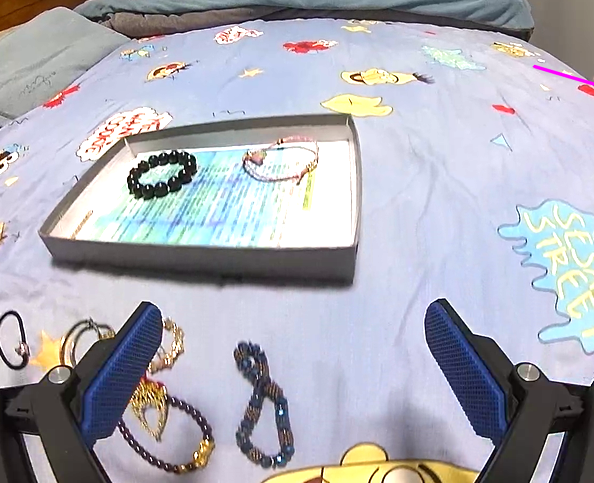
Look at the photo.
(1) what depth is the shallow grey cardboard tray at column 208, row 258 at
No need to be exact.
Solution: 218 mm
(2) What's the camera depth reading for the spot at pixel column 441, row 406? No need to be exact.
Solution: 152 mm
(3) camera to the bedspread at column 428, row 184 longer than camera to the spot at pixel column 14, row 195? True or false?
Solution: False
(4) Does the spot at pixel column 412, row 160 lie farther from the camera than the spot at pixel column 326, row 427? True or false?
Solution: True
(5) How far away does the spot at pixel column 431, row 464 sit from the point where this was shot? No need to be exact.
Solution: 133 mm
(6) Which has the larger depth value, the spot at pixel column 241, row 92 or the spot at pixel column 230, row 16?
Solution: The spot at pixel column 230, row 16
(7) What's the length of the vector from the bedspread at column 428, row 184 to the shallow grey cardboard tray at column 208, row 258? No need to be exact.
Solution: 204 mm
